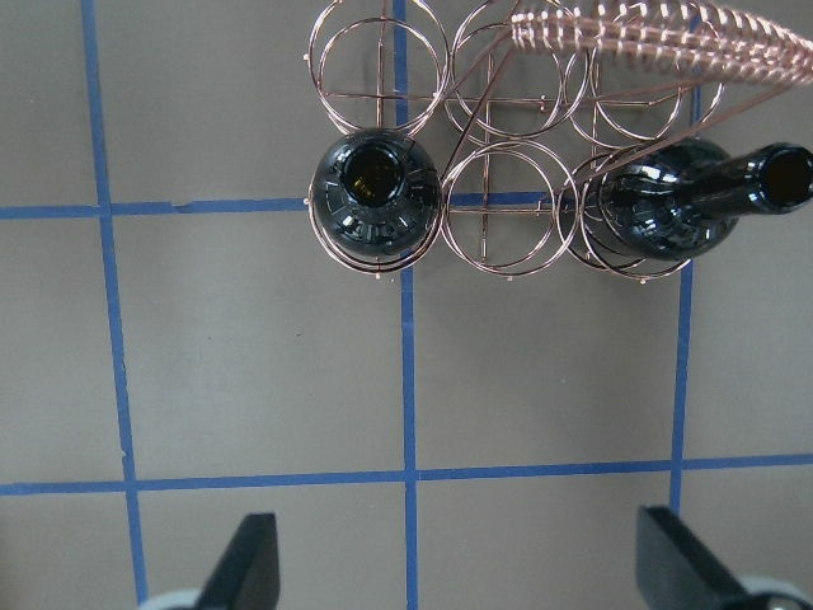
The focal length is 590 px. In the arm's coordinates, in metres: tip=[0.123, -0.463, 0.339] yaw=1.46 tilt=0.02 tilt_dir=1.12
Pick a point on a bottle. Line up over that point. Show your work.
Bottle: at (376, 183)
Going straight down, the gripper lands at: (417, 333)
Offset right in the image ≈ -0.022 m
Offset up in the image ≈ 0.100 m
Image right, in the arm's axes = (cos(yaw), sin(yaw)) = (cos(1.46), sin(1.46)) = (0.111, 0.994)
Image up, in the arm's axes = (-sin(yaw), cos(yaw)) = (-0.994, 0.111)
Move = offset right · image right + offset up · image up = -0.022 · (0.111, 0.994) + 0.100 · (-0.994, 0.111) = (-0.102, -0.011) m
Target = tip + move = (0.123, -0.463) + (-0.102, -0.011) = (0.021, -0.474) m
Distance to move = √((-0.102)² + (-0.011)²) = 0.103 m
Already lined up (within 0.02 m)? 0.103 ≥ 0.02, so no
